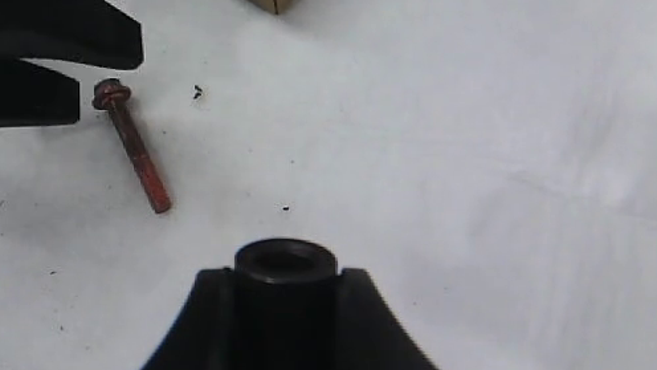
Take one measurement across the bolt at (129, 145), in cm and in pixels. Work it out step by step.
Real span: about 7.3 cm
Opposite edges: (105, 79), (153, 211)
Span in pixels = sqrt((153 - 105)^2 + (211 - 79)^2) = 140 px
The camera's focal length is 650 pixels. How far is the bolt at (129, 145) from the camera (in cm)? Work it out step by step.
Distance from the camera = focal length * real span / span in pixels = 650 * 7.3 / 140 = 33.9 cm
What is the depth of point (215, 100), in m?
0.34
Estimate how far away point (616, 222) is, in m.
0.31
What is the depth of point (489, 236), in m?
0.31
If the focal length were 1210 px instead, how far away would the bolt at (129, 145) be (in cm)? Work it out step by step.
Distance from the camera = focal length * real span / span in pixels = 1210 * 7.3 / 140 = 63.1 cm
